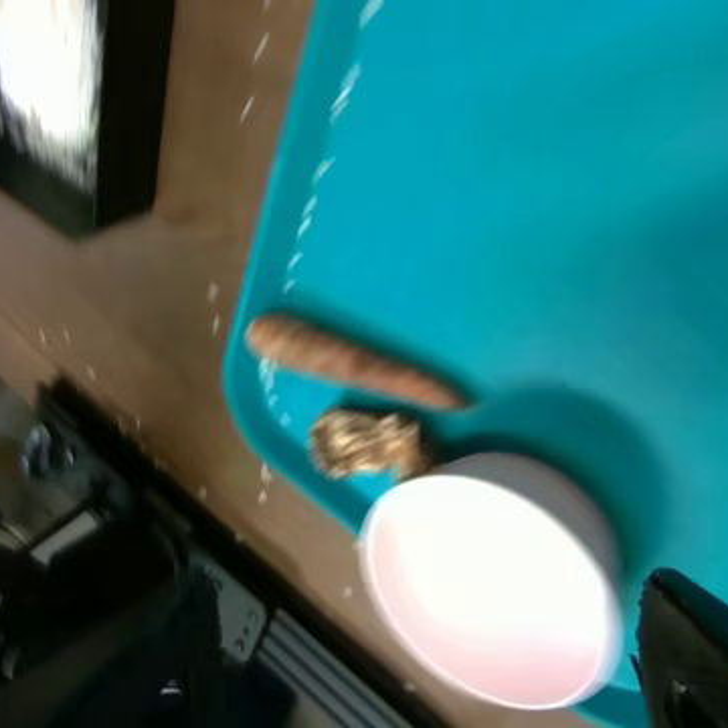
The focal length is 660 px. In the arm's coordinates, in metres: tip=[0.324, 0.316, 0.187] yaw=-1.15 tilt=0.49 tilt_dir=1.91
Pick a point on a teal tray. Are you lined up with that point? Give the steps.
Teal tray: at (696, 219)
Going straight down, the gripper lands at: (663, 288)
Error right in the image ≈ 0.007 m
Error up in the image ≈ 0.026 m
Image right, in the arm's axes = (cos(yaw), sin(yaw)) = (cos(-1.15), sin(-1.15)) = (0.408, -0.913)
Image up, in the arm's axes = (-sin(yaw), cos(yaw)) = (0.913, 0.408)
Move = error right * image right + error up * image up = 0.007 * (0.408, -0.913) + 0.026 * (0.913, 0.408) = (0.027, 0.004) m
Target = tip + move = (0.324, 0.316) + (0.027, 0.004) = (0.351, 0.320) m
Length of the move = sqrt(0.027^2 + 0.004^2) = 0.027 m
Lined up (within 0.02 m)? 0.027 >= 0.02, so no
